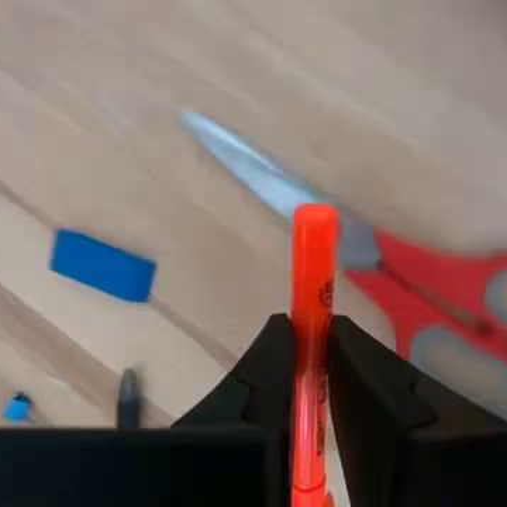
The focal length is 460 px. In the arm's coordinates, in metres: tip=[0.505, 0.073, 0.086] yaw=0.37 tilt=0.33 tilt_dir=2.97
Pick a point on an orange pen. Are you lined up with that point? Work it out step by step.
Orange pen: pixel (314, 233)
Spot straight below the gripper: (345, 265)
Gap right in the picture ≈ 0.003 m
Gap up in the picture ≈ 0.026 m
Picture right, in the arm's axes = (cos(yaw), sin(yaw)) = (cos(0.37), sin(0.37)) = (0.932, 0.362)
Picture up, in the arm's axes = (-sin(yaw), cos(yaw)) = (-0.362, 0.932)
Move = gap right × picture right + gap up × picture up = 0.003 × (0.932, 0.362) + 0.026 × (-0.362, 0.932) = (-0.007, 0.025) m
Target = tip + move = (0.505, 0.073) + (-0.007, 0.025) = (0.498, 0.098) m
Length of the move = √((-0.007)² + 0.025²) = 0.026 m
Lined up (within 0.02 m)? 0.026 ≥ 0.02, so no
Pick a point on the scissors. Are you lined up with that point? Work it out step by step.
Scissors: pixel (434, 288)
Spot straight below the gripper: (345, 265)
Gap right in the picture ≈ 0.034 m
Gap up in the picture ≈ -0.007 m
Picture right, in the arm's axes = (cos(yaw), sin(yaw)) = (cos(0.37), sin(0.37)) = (0.932, 0.362)
Picture up, in the arm's axes = (-sin(yaw), cos(yaw)) = (-0.362, 0.932)
Move = gap right × picture right + gap up × picture up = 0.034 × (0.932, 0.362) + (-0.007) × (-0.362, 0.932) = (0.034, 0.006) m
Target = tip + move = (0.505, 0.073) + (0.034, 0.006) = (0.539, 0.079) m
Length of the move = √(0.034² + 0.006²) = 0.035 m
Lined up (within 0.02 m)? 0.035 ≥ 0.02, so no
